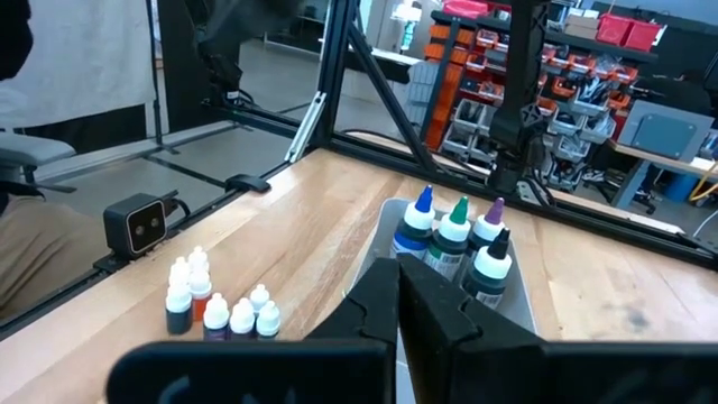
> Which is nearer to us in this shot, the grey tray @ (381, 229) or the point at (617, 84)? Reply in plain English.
Of the grey tray @ (381, 229) and the point at (617, 84), the camera is closer to the grey tray @ (381, 229).
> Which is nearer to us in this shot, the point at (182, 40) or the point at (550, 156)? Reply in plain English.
Of the point at (182, 40) and the point at (550, 156), the camera is closer to the point at (550, 156).
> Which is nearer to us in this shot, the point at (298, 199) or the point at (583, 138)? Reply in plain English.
Of the point at (298, 199) and the point at (583, 138), the camera is closer to the point at (298, 199).
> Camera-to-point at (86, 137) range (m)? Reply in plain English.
The z-distance from the camera to the point at (86, 137) is 2.06 m.
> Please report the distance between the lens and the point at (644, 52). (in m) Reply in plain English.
The point at (644, 52) lies at roughly 1.80 m from the camera.
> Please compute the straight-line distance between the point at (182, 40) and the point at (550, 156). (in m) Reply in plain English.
The point at (550, 156) lies at a distance from the point at (182, 40) of about 2.48 m.
